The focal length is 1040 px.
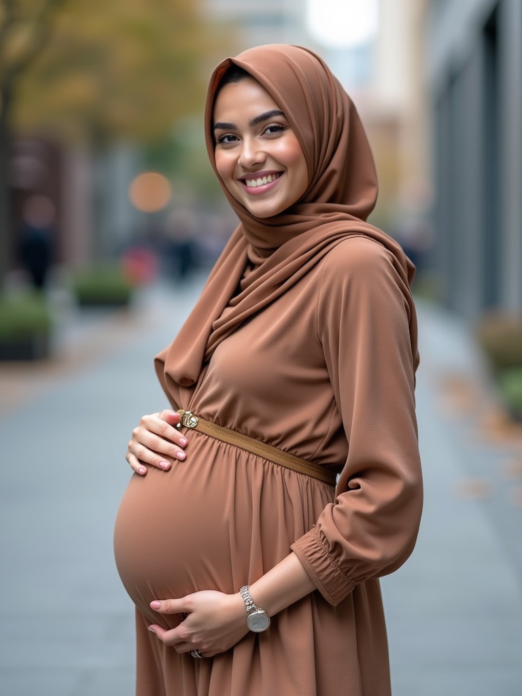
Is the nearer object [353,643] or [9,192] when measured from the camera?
[353,643]

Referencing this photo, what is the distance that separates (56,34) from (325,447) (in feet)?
55.8

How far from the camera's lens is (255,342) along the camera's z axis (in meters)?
2.22

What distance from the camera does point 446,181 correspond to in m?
25.5

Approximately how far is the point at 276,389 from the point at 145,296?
26.8 meters

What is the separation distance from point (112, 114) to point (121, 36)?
4.13m

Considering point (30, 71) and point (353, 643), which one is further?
point (30, 71)

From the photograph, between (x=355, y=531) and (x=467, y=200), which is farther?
(x=467, y=200)

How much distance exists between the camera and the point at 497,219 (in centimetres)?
1734

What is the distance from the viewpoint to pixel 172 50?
69.2 feet

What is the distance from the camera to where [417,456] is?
2.14 m

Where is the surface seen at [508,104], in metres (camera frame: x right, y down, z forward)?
(3.11, -3.07, 13.11)

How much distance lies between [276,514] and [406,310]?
0.52m

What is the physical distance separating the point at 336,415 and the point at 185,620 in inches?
21.5

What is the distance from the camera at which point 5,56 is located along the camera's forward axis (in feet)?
50.4

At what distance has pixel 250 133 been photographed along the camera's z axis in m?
2.27

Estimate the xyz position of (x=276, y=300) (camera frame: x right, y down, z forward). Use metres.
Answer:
(0.03, -0.10, 2.26)

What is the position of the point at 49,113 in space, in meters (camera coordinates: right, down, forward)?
(-4.34, -4.82, 21.42)

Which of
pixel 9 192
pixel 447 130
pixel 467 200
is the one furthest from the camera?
pixel 447 130

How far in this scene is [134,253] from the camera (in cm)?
3475

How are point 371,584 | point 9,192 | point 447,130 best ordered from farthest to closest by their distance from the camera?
point 447,130 > point 9,192 > point 371,584

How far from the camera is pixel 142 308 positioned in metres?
23.8

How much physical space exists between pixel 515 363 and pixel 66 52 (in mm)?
11447
